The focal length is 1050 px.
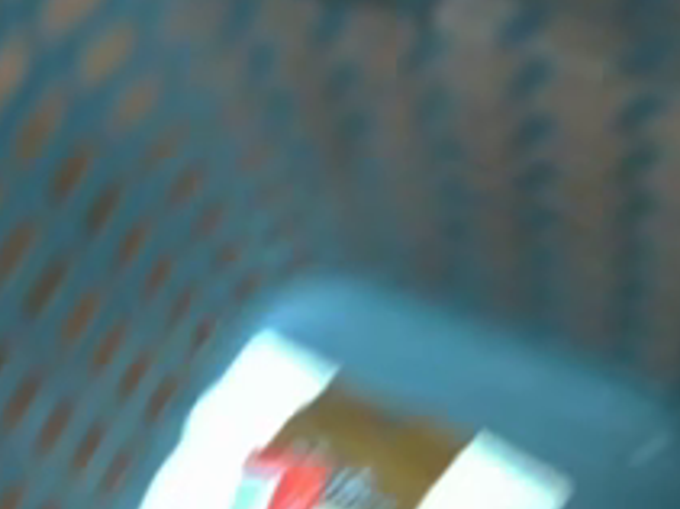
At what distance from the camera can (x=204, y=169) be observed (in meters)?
0.406

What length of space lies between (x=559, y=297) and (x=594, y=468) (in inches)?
2.71

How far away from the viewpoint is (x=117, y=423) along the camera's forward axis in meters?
0.415

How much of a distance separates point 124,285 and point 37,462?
0.072 m

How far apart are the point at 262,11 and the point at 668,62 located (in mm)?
135

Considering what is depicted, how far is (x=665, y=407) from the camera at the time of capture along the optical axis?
16.01 inches

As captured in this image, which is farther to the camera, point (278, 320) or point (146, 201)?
point (278, 320)

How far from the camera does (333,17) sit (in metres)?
0.336

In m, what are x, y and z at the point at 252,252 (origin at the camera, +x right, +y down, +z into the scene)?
(-0.036, 0.000, 0.450)

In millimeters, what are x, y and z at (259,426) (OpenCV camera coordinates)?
(-33, 72, 437)

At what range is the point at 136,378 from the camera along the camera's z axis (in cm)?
41.8

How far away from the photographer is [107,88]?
35.6cm

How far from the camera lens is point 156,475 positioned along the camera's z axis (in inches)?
17.23

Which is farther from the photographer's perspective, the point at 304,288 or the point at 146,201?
the point at 304,288

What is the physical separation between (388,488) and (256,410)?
0.070 metres

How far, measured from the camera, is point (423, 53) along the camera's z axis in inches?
12.90

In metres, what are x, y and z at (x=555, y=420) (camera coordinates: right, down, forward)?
(0.088, 0.067, 0.417)

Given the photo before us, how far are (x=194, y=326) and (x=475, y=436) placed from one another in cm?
12.5

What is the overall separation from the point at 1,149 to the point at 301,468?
171 millimetres

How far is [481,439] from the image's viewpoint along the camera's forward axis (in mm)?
420
